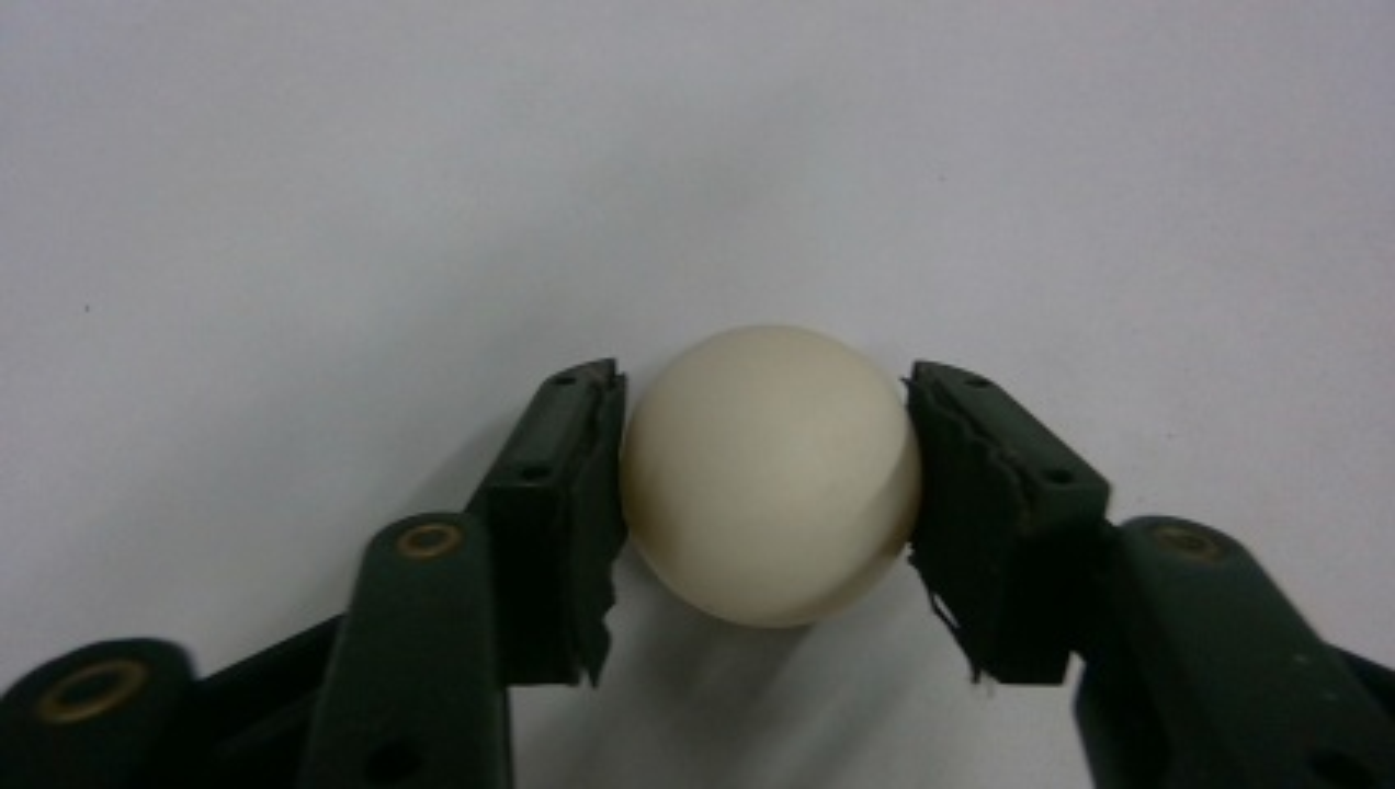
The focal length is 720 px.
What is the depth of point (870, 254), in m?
0.132
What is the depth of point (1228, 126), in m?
0.146
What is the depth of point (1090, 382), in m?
0.127
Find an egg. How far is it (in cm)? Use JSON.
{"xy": [771, 452], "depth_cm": 7.3}
